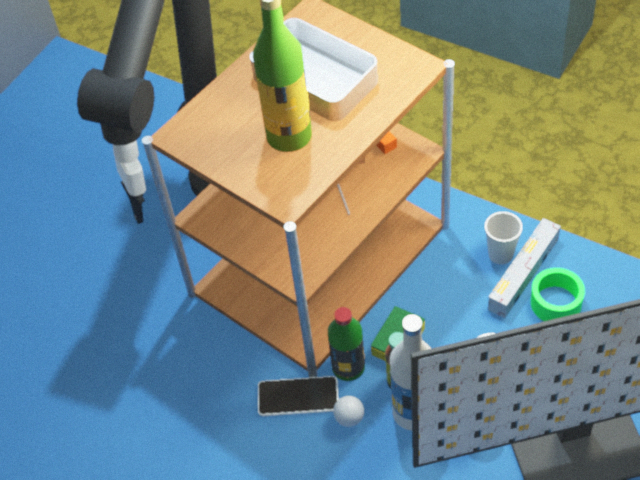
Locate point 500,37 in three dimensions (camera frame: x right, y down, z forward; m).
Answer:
(0.598, -0.671, 3.788)

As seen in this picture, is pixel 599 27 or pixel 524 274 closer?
pixel 524 274

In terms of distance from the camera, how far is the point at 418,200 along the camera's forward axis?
2.355 metres

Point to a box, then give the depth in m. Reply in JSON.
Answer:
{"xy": [523, 268], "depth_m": 2.180}

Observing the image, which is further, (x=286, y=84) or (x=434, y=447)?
(x=434, y=447)

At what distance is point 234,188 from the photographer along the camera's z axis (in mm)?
1812

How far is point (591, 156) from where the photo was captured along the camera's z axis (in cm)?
359.1

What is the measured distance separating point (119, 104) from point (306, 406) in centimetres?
65.1

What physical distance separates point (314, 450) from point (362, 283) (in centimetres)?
35.7

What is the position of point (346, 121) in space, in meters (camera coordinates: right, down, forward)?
(0.044, -0.195, 1.879)

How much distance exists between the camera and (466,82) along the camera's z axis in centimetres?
381.8

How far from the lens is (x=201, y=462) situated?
80.30 inches

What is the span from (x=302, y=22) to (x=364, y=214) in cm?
35.5

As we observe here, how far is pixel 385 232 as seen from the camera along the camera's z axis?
90.25 inches

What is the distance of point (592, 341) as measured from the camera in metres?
1.711

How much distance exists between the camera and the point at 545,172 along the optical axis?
3566mm

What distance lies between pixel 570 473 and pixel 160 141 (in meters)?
0.898

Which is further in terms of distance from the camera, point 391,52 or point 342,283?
point 342,283

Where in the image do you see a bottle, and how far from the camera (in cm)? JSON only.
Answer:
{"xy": [281, 82], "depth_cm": 172.0}
